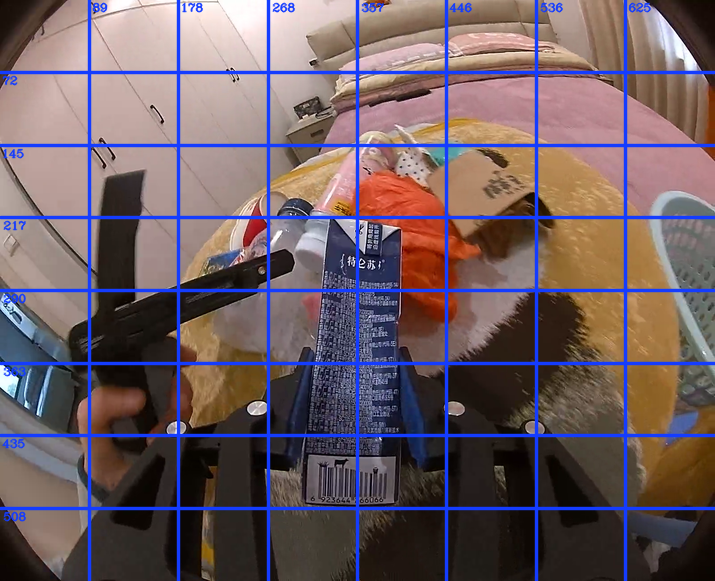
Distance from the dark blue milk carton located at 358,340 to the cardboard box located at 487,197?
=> 5.0 in
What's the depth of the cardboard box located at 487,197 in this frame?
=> 6.2 in
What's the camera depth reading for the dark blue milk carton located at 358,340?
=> 4.5 in
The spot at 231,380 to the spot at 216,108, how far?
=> 68.2 in
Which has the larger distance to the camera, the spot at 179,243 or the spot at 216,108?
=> The spot at 216,108
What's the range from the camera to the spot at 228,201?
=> 53.1 in
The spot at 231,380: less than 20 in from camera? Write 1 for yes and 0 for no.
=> 1
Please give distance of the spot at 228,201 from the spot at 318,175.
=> 48.4 in
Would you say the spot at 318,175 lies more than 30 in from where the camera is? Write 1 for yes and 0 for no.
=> 0
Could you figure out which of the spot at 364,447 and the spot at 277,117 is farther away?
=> The spot at 277,117
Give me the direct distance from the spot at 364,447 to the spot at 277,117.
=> 96.4 in
